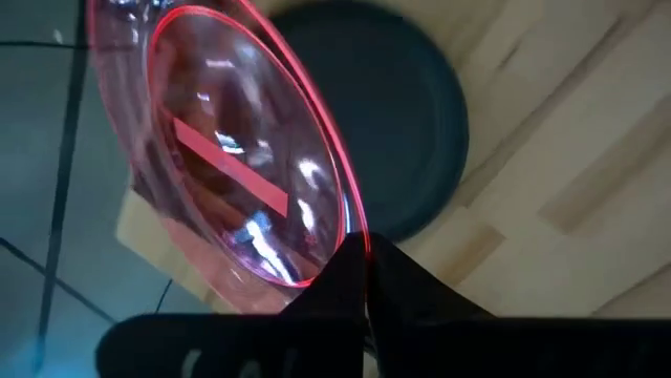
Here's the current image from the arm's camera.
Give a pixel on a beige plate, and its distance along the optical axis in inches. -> I can't tell, because I don't see any beige plate.
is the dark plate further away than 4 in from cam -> Yep.
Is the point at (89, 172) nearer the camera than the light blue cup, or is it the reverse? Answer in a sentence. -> I can't find the light blue cup in this picture.
